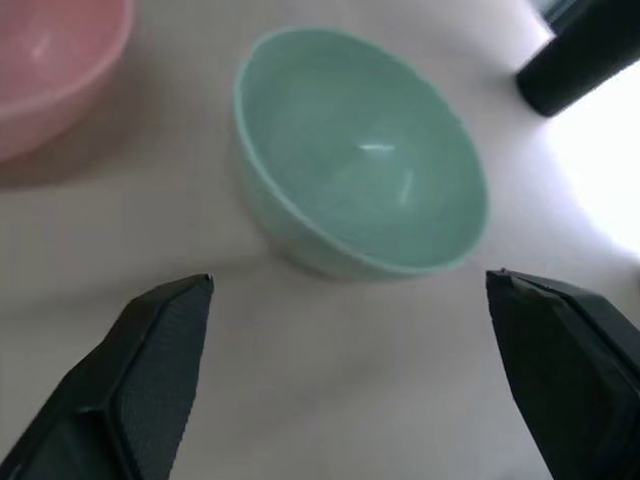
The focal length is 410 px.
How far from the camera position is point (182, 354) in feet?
0.263

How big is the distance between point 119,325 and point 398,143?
20.1cm

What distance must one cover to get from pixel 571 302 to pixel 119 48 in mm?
152

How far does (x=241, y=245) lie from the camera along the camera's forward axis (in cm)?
18.6

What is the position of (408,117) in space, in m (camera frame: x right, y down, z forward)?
(0.051, -0.071, 0.233)

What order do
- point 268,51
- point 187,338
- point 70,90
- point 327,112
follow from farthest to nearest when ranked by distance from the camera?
point 327,112, point 268,51, point 70,90, point 187,338

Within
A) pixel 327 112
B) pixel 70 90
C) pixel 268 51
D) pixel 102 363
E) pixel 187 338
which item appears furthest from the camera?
pixel 327 112

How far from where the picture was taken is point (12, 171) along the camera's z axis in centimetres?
15.2

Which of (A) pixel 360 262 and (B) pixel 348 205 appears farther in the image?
(B) pixel 348 205

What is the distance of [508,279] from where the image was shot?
0.093 metres

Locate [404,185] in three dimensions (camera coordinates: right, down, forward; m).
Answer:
(0.050, -0.032, 0.237)

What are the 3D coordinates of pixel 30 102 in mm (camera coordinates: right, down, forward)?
(-85, -40, 116)

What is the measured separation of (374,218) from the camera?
22.7 cm

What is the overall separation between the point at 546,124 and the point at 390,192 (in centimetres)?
29.6

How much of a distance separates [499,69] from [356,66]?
11.72 inches

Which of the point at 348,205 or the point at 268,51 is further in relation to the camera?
the point at 348,205

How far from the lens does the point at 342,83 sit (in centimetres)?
22.0

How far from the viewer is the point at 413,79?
0.725 feet

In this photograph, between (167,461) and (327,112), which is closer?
(167,461)

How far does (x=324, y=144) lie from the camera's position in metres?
0.233

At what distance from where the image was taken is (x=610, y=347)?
64mm

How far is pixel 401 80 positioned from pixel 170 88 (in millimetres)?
123
